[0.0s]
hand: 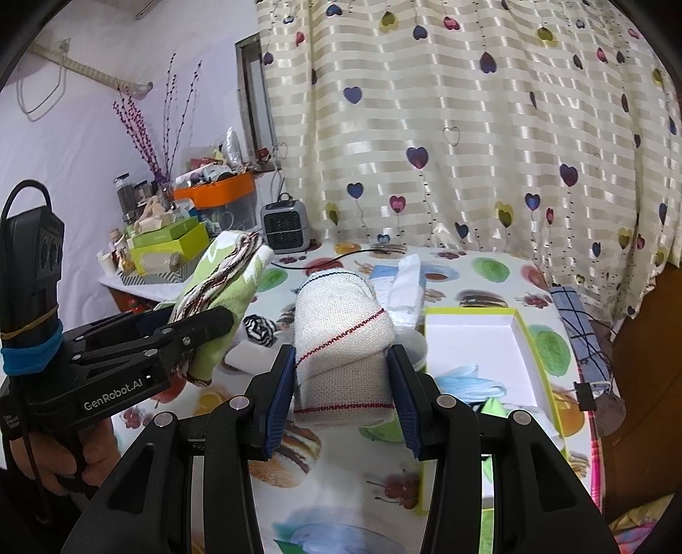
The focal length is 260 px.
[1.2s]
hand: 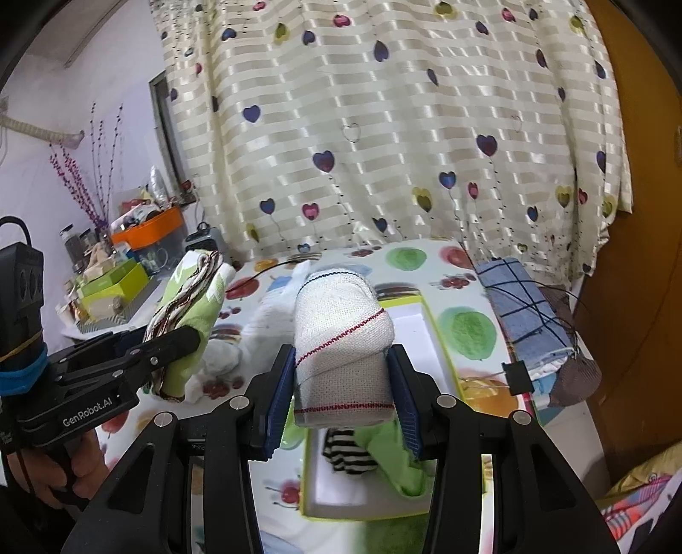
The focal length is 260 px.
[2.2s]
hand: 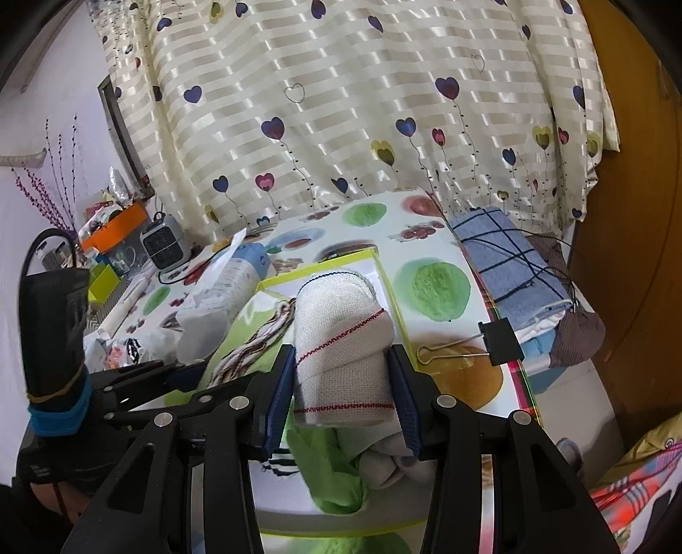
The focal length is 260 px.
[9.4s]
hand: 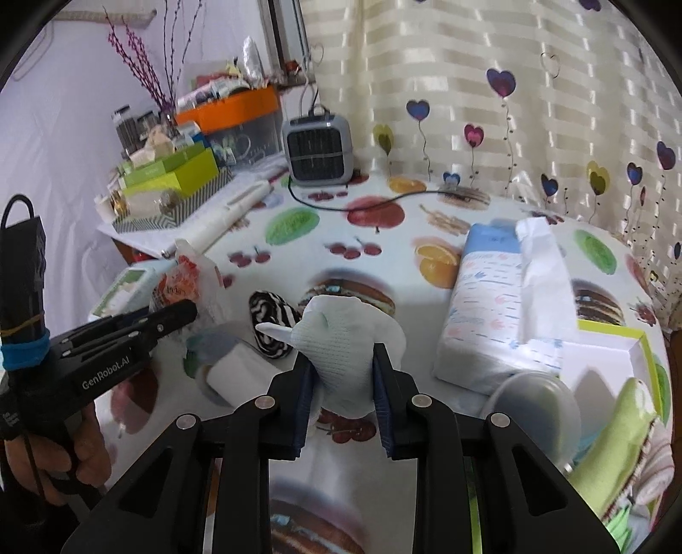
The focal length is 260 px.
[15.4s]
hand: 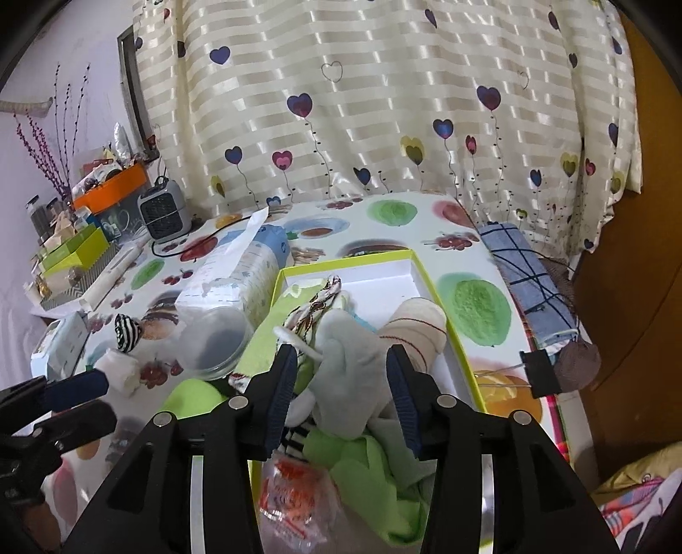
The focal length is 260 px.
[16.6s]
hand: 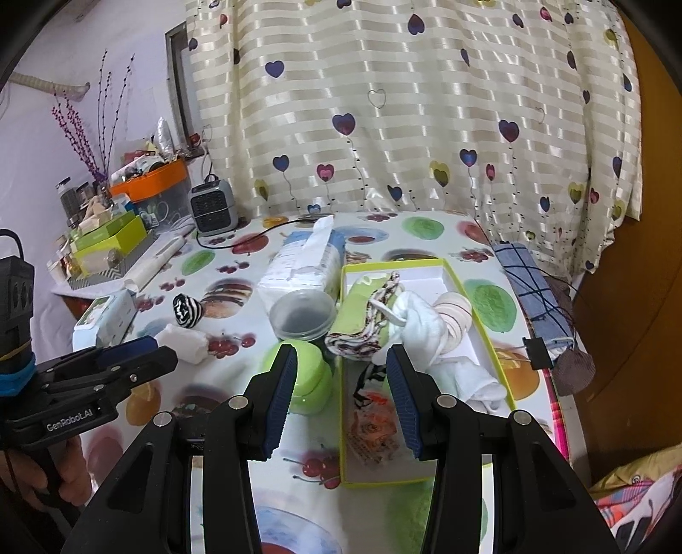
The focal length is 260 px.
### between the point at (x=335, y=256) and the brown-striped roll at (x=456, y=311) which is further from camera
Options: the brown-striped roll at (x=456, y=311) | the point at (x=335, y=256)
the point at (x=335, y=256)

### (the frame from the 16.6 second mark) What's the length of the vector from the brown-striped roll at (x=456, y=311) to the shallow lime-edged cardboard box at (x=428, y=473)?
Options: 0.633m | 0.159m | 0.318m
0.159m

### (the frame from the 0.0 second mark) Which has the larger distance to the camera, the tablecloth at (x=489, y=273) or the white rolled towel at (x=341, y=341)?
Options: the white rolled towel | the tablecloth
the tablecloth

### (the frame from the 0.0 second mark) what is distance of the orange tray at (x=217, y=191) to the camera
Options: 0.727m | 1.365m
0.727m

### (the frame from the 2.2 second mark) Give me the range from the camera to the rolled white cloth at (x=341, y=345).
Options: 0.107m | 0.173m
0.107m

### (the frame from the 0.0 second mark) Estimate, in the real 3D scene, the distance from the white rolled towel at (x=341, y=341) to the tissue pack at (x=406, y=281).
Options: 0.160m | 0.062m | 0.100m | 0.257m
0.257m

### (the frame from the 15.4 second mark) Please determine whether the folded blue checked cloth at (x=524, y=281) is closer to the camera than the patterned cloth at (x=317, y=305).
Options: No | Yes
No

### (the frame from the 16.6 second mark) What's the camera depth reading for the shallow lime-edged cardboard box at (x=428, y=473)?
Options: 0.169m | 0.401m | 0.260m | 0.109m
0.169m

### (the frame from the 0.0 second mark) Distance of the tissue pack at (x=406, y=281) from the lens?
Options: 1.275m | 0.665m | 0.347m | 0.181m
0.347m

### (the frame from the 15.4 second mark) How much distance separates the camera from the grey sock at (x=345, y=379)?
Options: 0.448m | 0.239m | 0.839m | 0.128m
0.128m

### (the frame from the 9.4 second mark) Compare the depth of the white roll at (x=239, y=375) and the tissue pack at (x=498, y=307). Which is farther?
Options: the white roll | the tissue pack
the white roll

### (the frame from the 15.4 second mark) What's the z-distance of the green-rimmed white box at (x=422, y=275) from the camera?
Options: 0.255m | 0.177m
0.255m

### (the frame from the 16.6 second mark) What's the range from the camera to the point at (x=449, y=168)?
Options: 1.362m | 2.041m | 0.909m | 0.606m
0.606m

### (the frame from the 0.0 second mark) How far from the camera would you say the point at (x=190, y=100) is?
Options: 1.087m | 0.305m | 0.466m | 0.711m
0.711m

